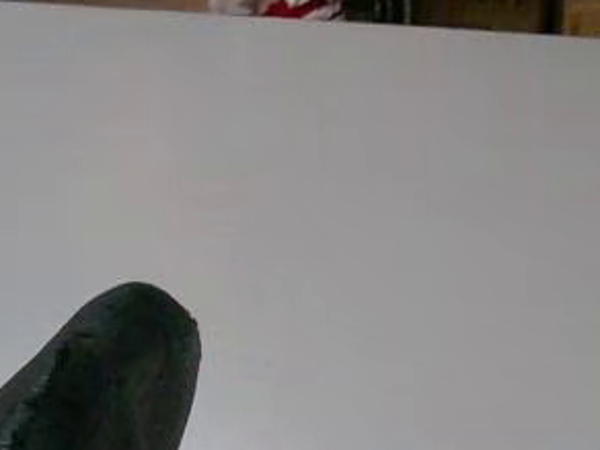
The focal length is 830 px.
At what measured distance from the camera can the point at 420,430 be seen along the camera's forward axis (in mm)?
255

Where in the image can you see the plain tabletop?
(434,171)

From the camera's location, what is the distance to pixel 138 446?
8.4 centimetres

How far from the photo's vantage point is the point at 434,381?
0.903 feet

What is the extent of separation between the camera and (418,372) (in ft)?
0.92

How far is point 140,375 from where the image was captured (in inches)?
3.39

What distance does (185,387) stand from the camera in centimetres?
10.1

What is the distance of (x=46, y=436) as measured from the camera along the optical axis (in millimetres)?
70

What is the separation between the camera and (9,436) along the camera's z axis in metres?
0.07
